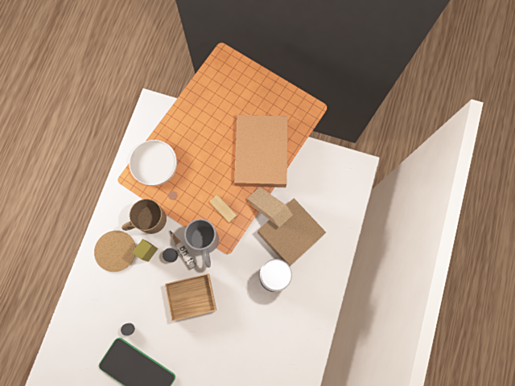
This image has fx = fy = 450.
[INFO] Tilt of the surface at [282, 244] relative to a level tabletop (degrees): 0 degrees
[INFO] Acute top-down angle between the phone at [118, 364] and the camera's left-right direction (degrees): 32 degrees
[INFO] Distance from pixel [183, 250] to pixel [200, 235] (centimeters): 5 cm
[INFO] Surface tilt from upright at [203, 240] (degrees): 90 degrees
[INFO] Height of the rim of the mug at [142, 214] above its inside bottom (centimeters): 6 cm
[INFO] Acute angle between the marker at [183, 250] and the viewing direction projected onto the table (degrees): 36 degrees
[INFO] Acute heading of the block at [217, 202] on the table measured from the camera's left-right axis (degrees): 46 degrees
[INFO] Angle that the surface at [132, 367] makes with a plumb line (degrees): 90 degrees
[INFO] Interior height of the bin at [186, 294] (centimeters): 3 cm
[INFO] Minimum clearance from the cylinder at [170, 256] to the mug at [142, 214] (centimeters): 5 cm
